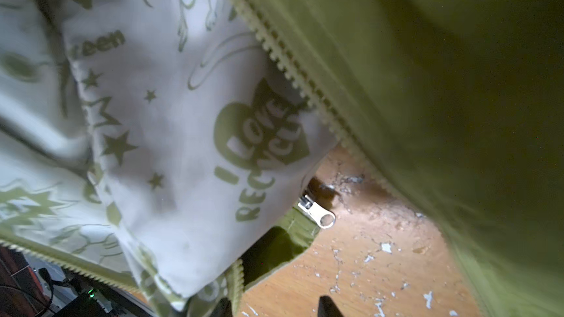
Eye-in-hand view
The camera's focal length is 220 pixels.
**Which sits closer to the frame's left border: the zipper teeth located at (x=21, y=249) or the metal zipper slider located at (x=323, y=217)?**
the zipper teeth

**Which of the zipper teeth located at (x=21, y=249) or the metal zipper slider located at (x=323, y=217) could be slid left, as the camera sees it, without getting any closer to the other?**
the zipper teeth

